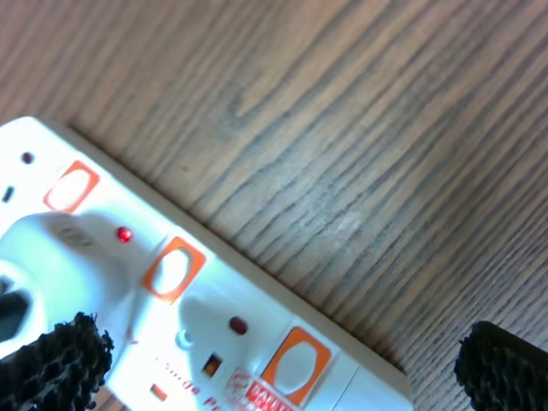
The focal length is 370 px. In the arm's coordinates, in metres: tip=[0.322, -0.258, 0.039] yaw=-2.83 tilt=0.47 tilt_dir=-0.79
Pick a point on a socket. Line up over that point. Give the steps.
Socket: at (192, 308)
Spot straight below the gripper: (319, 293)
Gap right in the image ≈ -0.040 m
Gap up in the image ≈ -0.002 m
Image right, in the arm's axes = (cos(yaw), sin(yaw)) = (cos(-2.83), sin(-2.83)) = (-0.952, -0.307)
Image up, in the arm's axes = (-sin(yaw), cos(yaw)) = (0.307, -0.952)
Move = gap right · image right + gap up · image up = -0.040 · (-0.952, -0.307) + (-0.002) · (0.307, -0.952) = (0.037, 0.014) m
Goal = tip + move = (0.322, -0.258) + (0.037, 0.014) = (0.359, -0.244) m
Distance to move = √(0.037² + 0.014²) = 0.040 m
Already lined up (within 0.02 m)? 0.040 ≥ 0.02, so no
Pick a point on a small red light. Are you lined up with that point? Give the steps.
Small red light: at (125, 235)
Spot straight below the gripper: (319, 293)
Gap right in the image ≈ -0.069 m
Gap up in the image ≈ 0.022 m
Image right, in the arm's axes = (cos(yaw), sin(yaw)) = (cos(-2.83), sin(-2.83)) = (-0.952, -0.307)
Image up, in the arm's axes = (-sin(yaw), cos(yaw)) = (0.307, -0.952)
Move = gap right · image right + gap up · image up = -0.069 · (-0.952, -0.307) + 0.022 · (0.307, -0.952) = (0.072, 0.000) m
Goal = tip + move = (0.322, -0.258) + (0.072, 0.000) = (0.394, -0.258) m
Distance to move = √(0.072² + 0.000²) = 0.072 m
Lined up (within 0.02 m)? 0.072 ≥ 0.02, so no
